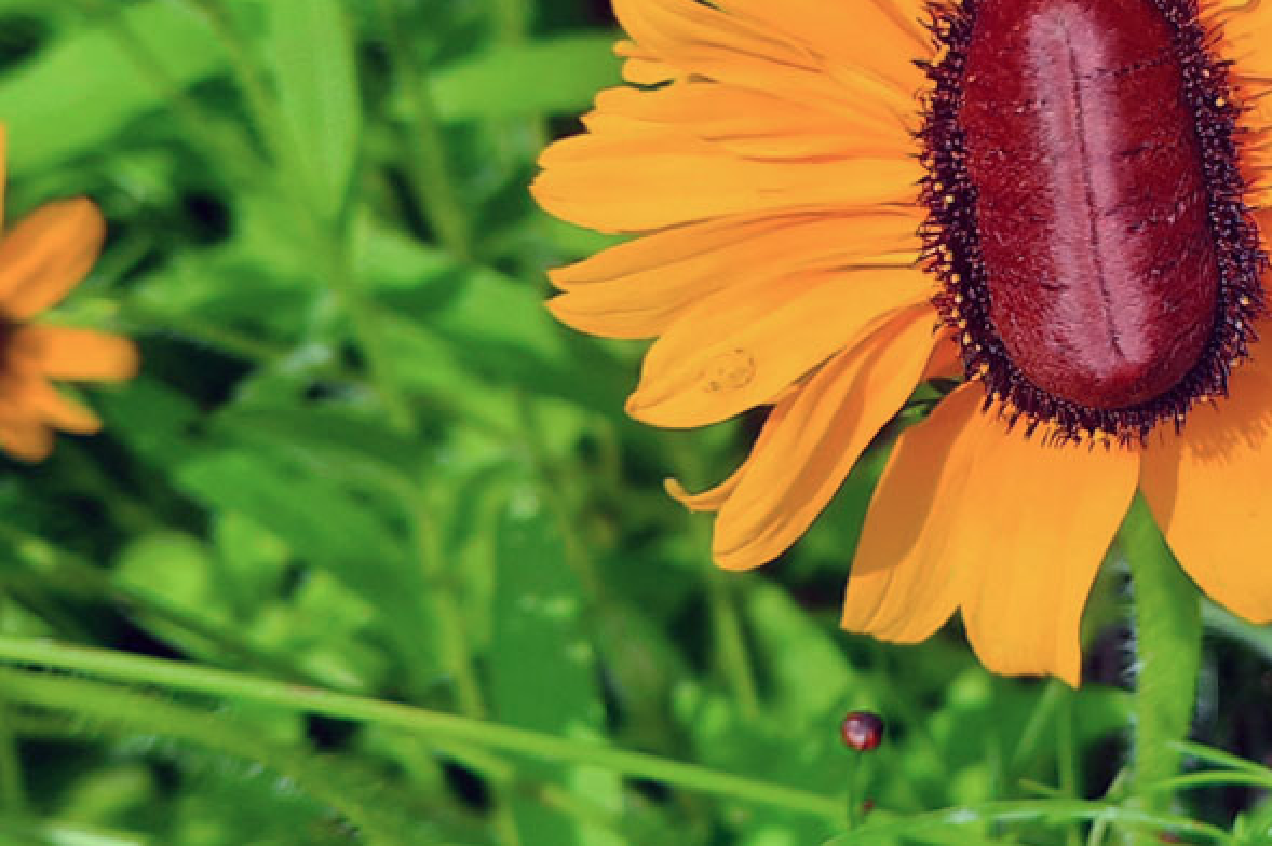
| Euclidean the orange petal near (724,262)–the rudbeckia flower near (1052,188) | 1 inch. |
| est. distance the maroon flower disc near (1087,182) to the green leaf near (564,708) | 4 inches. |
